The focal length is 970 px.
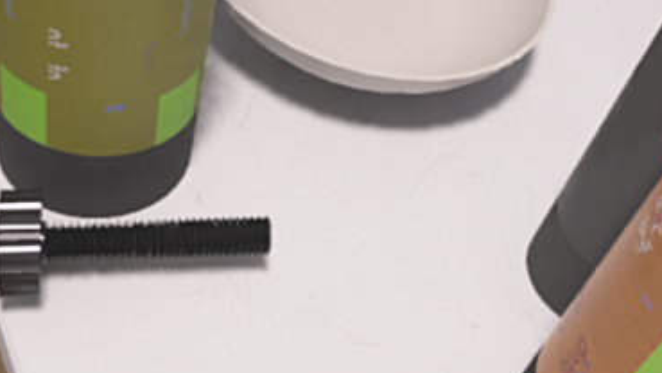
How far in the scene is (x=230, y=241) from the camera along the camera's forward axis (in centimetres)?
38.1

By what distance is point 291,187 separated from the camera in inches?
16.93

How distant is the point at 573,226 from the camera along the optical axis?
384 mm

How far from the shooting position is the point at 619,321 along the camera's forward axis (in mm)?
287

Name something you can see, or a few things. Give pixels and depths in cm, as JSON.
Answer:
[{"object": "bolt", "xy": [140, 239], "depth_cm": 37.3}]

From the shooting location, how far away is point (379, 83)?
1.387ft
